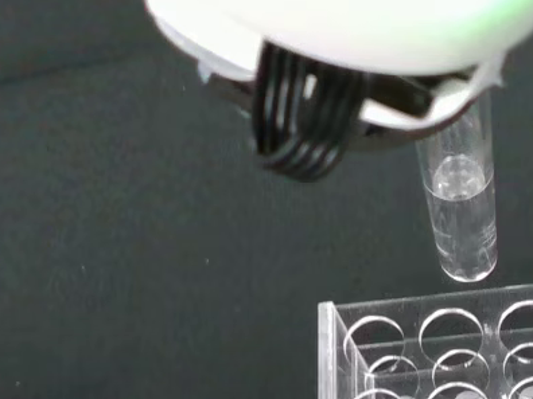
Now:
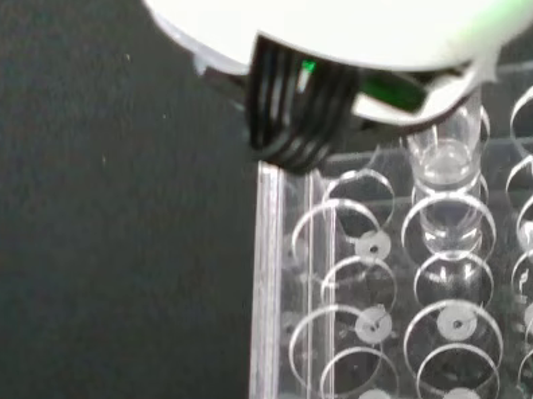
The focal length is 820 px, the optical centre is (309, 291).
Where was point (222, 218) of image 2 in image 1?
[285, 390]
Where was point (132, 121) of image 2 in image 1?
[212, 315]
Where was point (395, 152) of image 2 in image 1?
[417, 337]
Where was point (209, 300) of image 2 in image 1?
out of view
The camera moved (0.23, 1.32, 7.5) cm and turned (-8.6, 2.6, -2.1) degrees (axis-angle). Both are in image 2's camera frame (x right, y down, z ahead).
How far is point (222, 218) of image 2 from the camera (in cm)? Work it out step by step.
Same point in image 1: (285, 390)
Lens distortion: small
Without the rotation = (285, 390) rotated by (8.6, -2.6, 2.1) degrees = (247, 265)
Parallax in y = 265 - 218 = 47 px
Pixels from centre = 265 - 291 = -26 px
Depth = (focal length * move down - pixels from centre * move ahead) / parallax = (820 * 1.32 - (-26) * 7.5) / 47 = (1082.4 - (-195)) / 47 = 1277.4 / 47 = 27.2 cm
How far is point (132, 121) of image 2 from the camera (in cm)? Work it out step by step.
Same point in image 1: (212, 315)
Lens distortion: small
Without the rotation = (212, 315) rotated by (8.6, -2.6, 2.1) degrees = (175, 187)
Parallax in y = 187 - 121 = 66 px
Pixels from centre = 187 - 291 = -104 px
Depth = (focal length * move down - pixels from centre * move ahead) / parallax = (820 * 1.32 - (-104) * 7.5) / 66 = (1082.4 - (-780)) / 66 = 1862.4 / 66 = 28.2 cm
